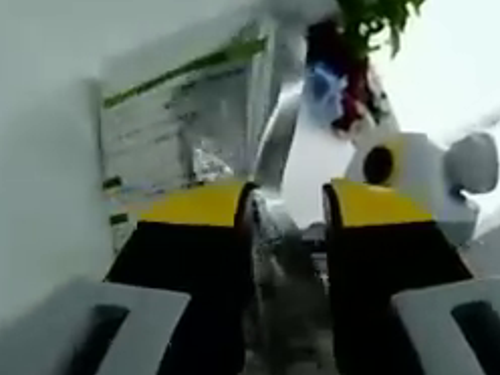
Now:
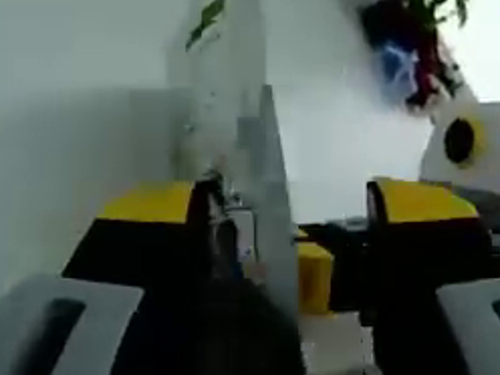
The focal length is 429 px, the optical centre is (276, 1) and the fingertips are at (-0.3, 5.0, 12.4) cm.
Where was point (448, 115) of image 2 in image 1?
[370, 142]
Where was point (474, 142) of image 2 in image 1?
[393, 168]
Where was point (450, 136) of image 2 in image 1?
[370, 161]
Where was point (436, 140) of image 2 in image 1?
[356, 163]
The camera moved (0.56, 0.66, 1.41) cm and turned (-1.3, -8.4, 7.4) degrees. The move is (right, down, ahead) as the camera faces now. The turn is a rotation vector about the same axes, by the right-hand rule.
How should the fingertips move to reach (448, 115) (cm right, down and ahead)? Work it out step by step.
In image 1: (370, 142)
Lens distortion: too large to triangulate
Depth by eye ≈ 20.5 cm
Right of the camera ≈ 9.0 cm
Down from the camera ≈ 5.9 cm
From the fingertips = (right, down, depth) - fingertips = (9.0, 5.9, 20.5) - (-0.3, 5.0, 12.4) = (9.3, 0.9, 8.1) cm
Between the fingers? no
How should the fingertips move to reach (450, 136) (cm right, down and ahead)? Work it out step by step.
In image 1: (370, 161)
Lens distortion: too large to triangulate
Depth by eye ≈ 19.7 cm
Right of the camera ≈ 8.8 cm
Down from the camera ≈ 6.8 cm
From the fingertips = (right, down, depth) - fingertips = (8.8, 6.8, 19.7) - (-0.3, 5.0, 12.4) = (9.1, 1.8, 7.3) cm
Between the fingers? no
